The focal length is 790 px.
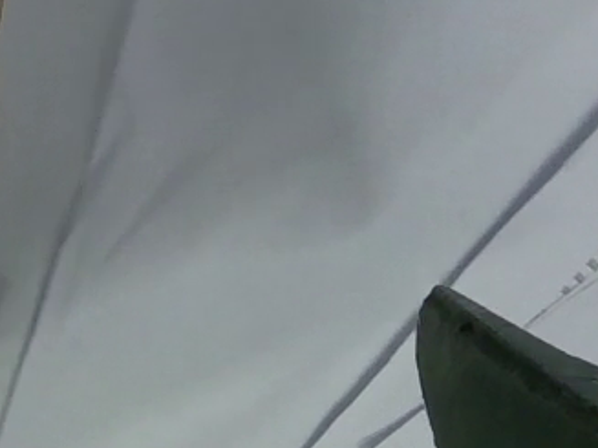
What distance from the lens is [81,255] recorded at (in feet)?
0.485

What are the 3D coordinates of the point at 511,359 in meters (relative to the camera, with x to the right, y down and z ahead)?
(0.028, 0.018, 0.112)

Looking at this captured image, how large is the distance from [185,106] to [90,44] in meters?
0.021

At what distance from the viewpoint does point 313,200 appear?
163 millimetres

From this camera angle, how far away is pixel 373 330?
0.612 ft

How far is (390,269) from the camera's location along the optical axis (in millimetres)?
180

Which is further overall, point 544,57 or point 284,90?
point 544,57

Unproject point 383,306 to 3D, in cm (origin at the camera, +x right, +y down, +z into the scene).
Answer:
(1.8, 1.8, 18.4)

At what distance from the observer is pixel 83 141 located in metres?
0.138

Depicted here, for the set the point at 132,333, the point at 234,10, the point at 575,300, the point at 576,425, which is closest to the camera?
the point at 576,425

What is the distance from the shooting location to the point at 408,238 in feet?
0.583

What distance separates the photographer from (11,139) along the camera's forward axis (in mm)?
133

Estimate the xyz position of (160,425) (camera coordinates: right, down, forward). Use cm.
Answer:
(-3.1, 4.5, 17.5)

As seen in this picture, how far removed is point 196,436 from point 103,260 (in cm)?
5.3

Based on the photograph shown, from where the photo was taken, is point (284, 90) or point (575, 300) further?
point (575, 300)

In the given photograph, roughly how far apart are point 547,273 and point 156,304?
0.317 ft

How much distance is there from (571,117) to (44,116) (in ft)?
0.370

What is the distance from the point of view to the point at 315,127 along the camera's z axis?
156mm

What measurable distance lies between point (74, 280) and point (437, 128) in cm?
8.0

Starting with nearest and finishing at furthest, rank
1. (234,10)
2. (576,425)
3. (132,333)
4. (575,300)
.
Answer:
1. (576,425)
2. (234,10)
3. (132,333)
4. (575,300)

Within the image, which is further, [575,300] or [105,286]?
[575,300]

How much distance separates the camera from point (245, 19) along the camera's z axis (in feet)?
0.461
